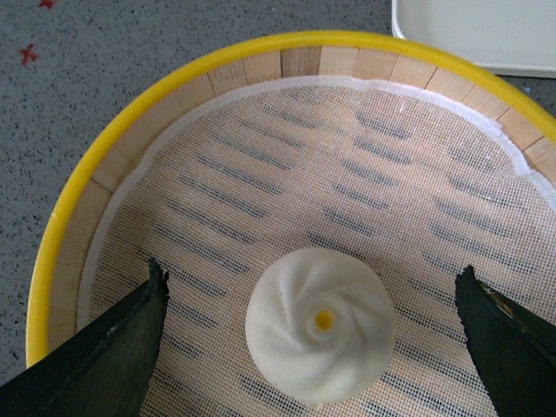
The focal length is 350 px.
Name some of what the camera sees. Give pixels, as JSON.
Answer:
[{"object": "white mesh liner", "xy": [347, 173]}]

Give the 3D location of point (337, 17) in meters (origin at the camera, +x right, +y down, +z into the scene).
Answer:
(0.040, -0.131, 0.229)

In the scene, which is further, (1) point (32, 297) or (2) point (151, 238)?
(2) point (151, 238)

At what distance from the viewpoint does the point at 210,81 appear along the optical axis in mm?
154

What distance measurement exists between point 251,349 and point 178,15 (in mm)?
223

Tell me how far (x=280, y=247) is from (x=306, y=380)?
60 millimetres

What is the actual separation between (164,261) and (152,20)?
17.8 cm

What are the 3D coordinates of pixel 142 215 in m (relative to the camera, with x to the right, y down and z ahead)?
(-0.061, 0.001, 0.156)

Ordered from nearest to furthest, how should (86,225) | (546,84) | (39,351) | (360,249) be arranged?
(39,351) → (86,225) → (360,249) → (546,84)

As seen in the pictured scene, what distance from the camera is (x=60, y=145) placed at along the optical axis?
20.7cm

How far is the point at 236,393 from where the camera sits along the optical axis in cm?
13.8

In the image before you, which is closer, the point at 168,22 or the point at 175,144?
the point at 175,144

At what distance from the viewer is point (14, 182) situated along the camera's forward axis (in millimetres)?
200

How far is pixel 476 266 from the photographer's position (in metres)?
0.15

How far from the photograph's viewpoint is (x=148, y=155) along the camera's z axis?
6.16 inches

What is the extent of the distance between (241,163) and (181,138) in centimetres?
3.1

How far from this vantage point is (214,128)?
169mm

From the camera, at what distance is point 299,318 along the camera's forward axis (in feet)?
0.38
